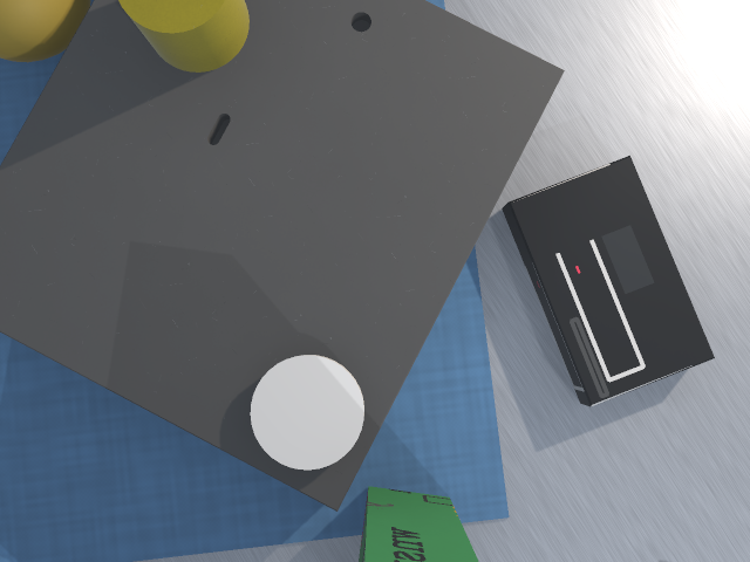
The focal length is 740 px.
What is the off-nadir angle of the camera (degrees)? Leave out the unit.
4
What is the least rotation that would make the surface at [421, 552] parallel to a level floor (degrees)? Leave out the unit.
90
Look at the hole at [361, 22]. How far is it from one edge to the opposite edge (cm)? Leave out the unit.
0.8
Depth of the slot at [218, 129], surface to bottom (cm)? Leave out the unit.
0.8
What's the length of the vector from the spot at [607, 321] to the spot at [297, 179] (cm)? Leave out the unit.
13.8
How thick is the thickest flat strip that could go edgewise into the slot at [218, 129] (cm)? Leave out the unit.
0.5
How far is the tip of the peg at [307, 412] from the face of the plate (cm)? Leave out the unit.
0.7
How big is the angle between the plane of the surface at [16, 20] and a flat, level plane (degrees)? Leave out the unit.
52
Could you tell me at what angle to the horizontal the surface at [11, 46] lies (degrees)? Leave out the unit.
75
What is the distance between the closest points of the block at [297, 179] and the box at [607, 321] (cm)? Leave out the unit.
0.6
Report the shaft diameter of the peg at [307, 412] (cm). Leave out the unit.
4.1
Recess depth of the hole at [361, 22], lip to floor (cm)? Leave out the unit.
0.7
